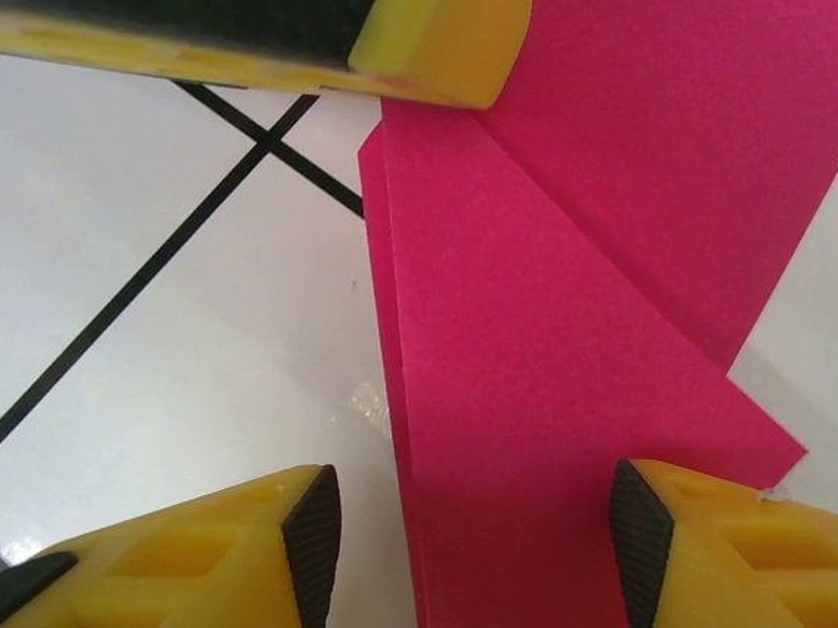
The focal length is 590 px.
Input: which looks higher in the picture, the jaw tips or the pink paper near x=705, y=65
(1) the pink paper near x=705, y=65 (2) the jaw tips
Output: (1) the pink paper near x=705, y=65
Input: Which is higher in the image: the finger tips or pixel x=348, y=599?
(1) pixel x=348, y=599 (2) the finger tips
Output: (2) the finger tips
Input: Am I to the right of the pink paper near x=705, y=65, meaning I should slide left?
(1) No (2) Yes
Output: (1) No
